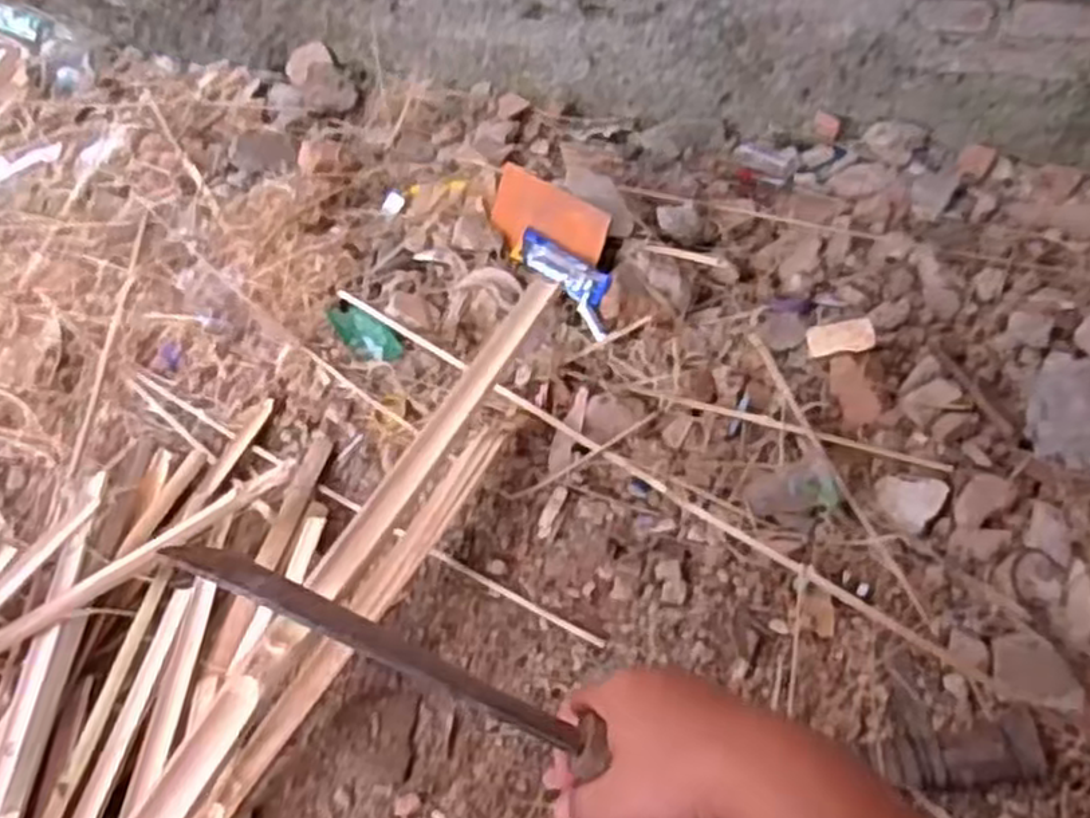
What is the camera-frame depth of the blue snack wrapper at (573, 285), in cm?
122.4
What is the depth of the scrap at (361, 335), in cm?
120.4
